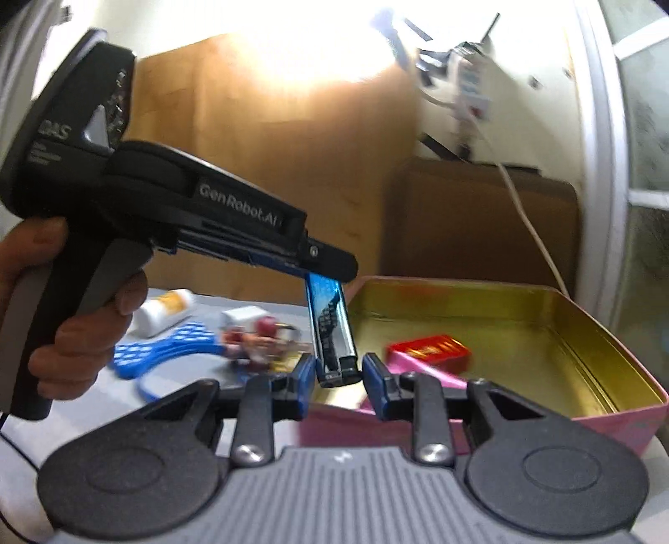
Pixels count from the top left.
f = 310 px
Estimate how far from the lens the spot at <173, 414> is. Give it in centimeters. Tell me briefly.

Around 6.8 cm.

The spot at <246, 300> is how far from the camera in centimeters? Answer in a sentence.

It's 59.4 cm away.

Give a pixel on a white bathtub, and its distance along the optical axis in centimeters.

No white bathtub in view, so I can't say.

